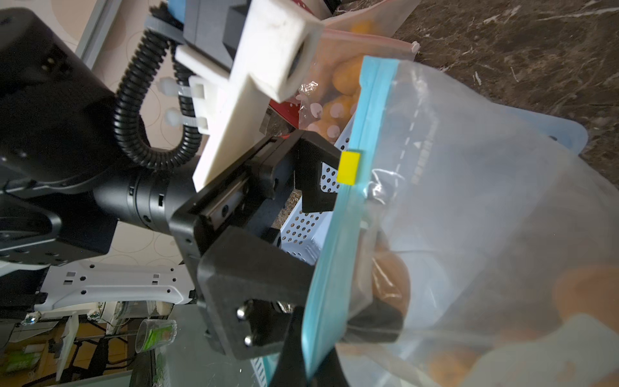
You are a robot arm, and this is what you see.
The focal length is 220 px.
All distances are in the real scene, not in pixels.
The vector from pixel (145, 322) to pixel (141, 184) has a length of 31 inches.
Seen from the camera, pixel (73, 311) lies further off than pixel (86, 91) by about 10 inches.
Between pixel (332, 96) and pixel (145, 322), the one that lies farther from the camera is pixel (145, 322).
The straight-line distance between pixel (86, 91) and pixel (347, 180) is 5 inches.
